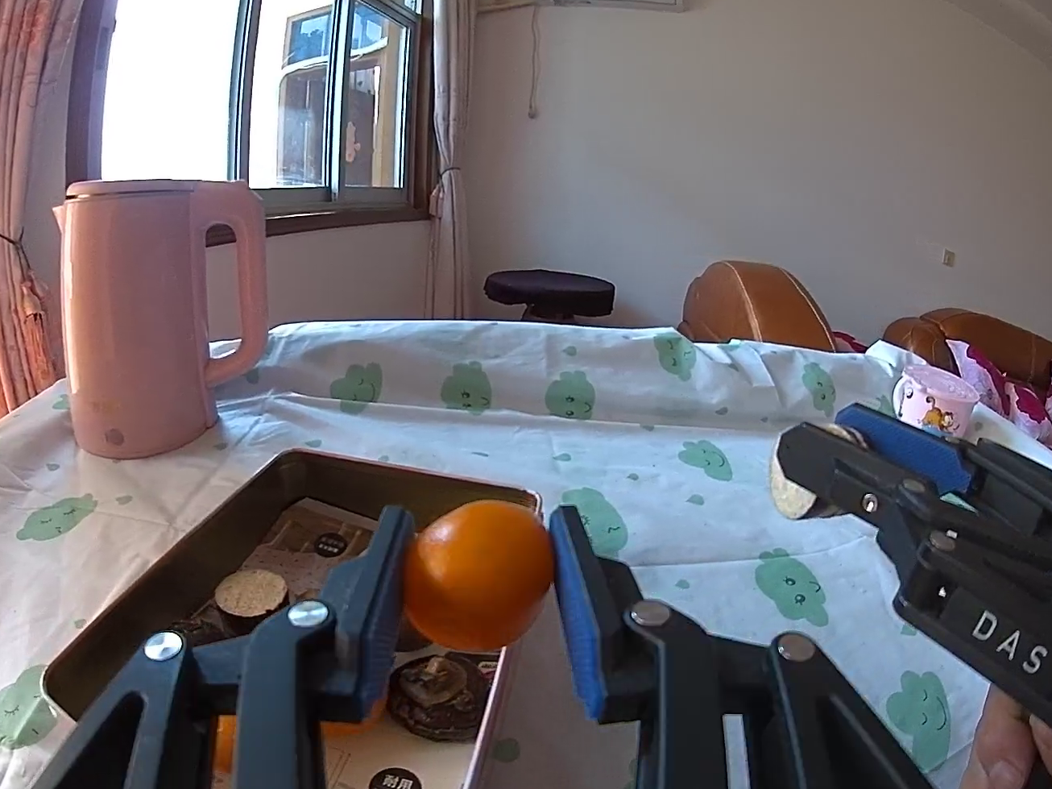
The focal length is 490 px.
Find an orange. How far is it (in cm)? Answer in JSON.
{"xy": [478, 570], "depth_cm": 9.8}
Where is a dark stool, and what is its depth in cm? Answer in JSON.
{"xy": [554, 296], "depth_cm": 204.8}
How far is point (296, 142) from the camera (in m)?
1.51
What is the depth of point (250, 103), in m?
1.18
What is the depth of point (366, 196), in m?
1.93
